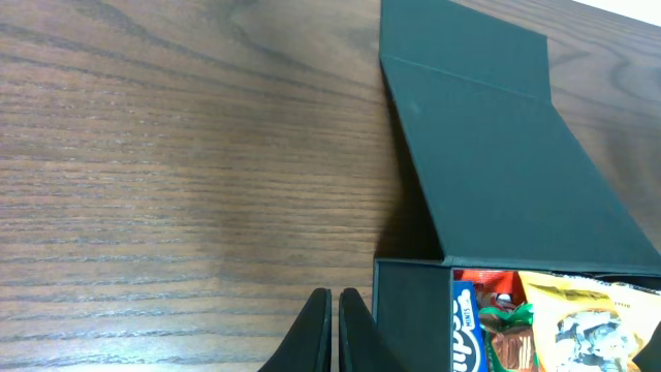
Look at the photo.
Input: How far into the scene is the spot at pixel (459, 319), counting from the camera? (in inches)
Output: 7.8 in from the camera.
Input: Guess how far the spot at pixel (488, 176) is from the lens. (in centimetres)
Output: Its depth is about 22.9 cm.
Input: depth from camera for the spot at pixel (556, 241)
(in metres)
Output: Around 0.213 m.
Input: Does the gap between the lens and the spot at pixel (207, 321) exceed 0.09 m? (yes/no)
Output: yes
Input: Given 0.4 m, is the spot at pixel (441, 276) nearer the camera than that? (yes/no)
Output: yes
